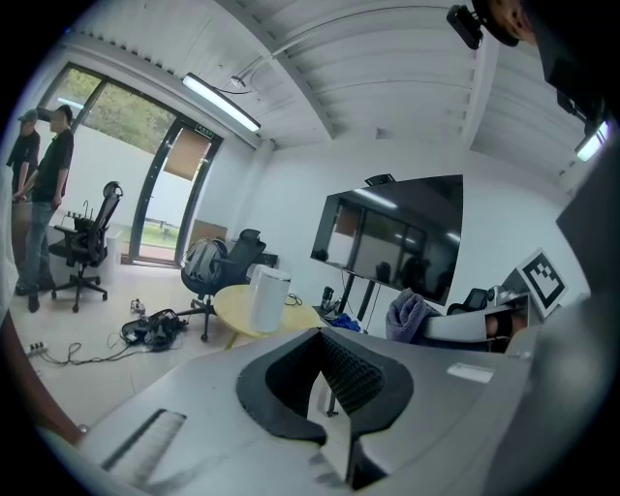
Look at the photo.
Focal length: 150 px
Query: what depth is point (240, 203) at
Answer in m. Roughly is fine. Leave out the unit.
Result: 2.4
Query: Report the depth value at point (328, 303). Answer in m. Roughly is fine. Leave out the unit.
Result: 1.1
Query: Now find how far point (215, 225) is from point (254, 203). Answer in m. Roughly is fine. Leave out the unit.
Result: 0.8
Query: From this vantage point, how far off is point (351, 169) in m? Roughly is fine. Leave out the unit.
Result: 1.7
Query: What is the depth value of point (328, 160) in m? Roughly is fine. Leave out the unit.
Result: 1.8
